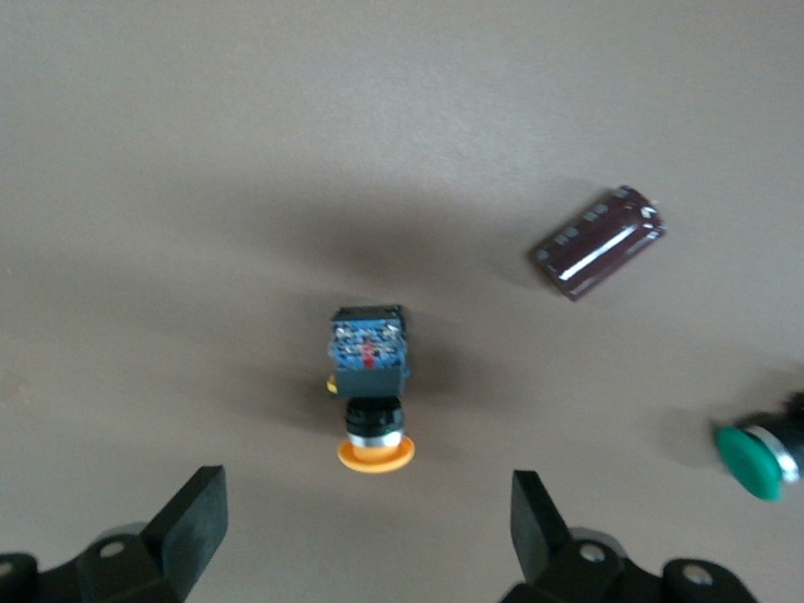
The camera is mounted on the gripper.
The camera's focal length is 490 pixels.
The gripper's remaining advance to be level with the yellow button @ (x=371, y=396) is seven centimetres.
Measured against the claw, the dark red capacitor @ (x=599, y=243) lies right.
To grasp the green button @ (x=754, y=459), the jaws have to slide right.
